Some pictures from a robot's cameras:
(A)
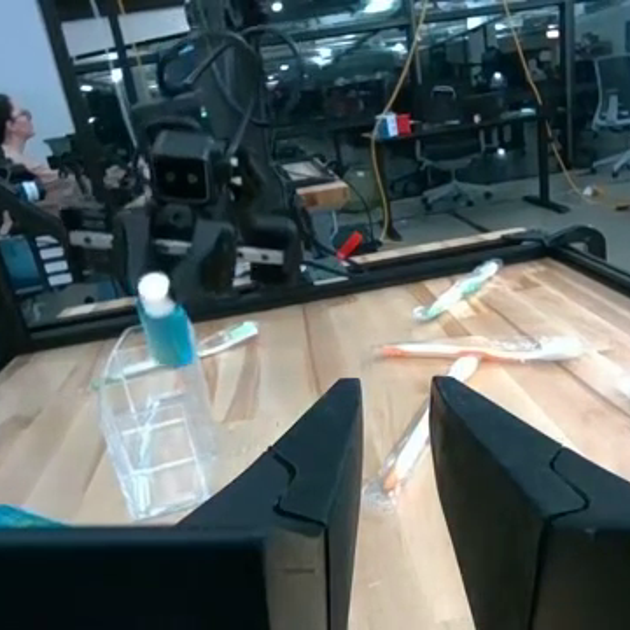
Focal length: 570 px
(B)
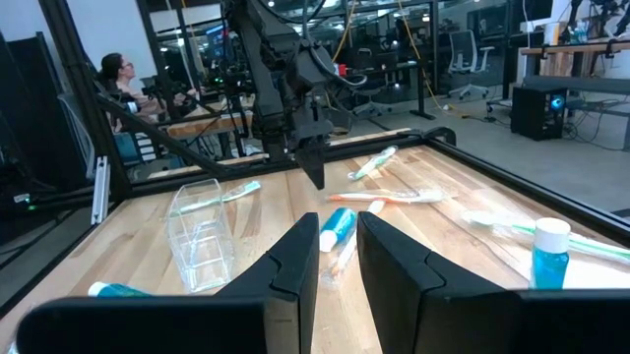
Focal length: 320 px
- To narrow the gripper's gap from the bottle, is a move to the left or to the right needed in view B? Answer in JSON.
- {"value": "right"}
